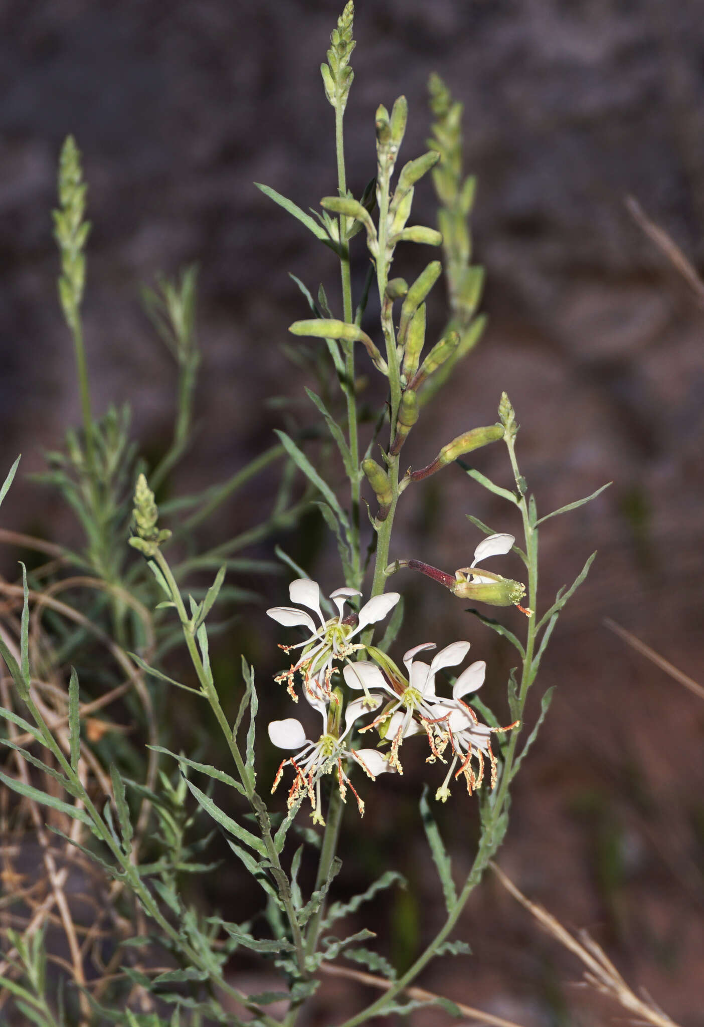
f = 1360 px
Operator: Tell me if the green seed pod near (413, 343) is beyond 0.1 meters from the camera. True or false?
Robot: True.
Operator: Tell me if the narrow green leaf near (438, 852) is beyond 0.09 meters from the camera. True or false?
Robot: True.
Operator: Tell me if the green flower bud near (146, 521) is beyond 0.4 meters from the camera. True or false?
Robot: False.
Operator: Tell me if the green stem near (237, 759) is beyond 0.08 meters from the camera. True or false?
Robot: True.
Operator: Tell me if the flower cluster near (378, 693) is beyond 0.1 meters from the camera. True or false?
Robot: True.
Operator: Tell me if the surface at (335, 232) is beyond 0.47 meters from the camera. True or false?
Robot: False.
